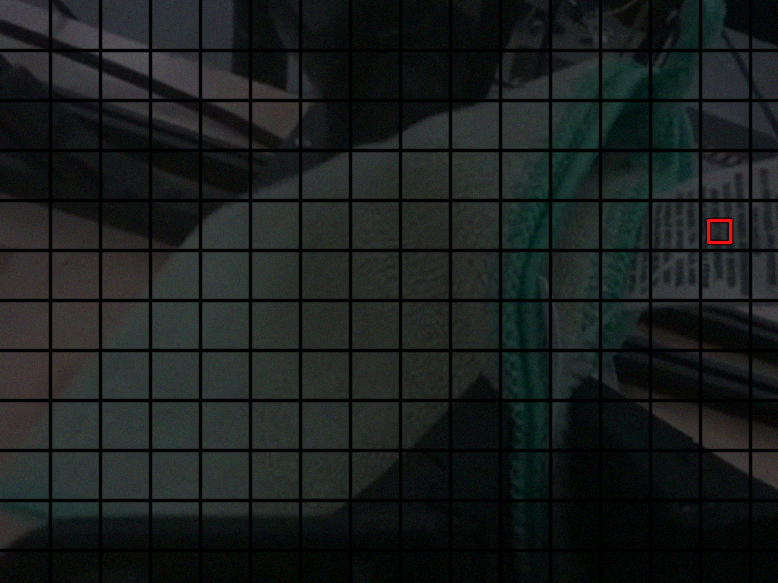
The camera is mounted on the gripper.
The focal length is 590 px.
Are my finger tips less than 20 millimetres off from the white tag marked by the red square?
No.
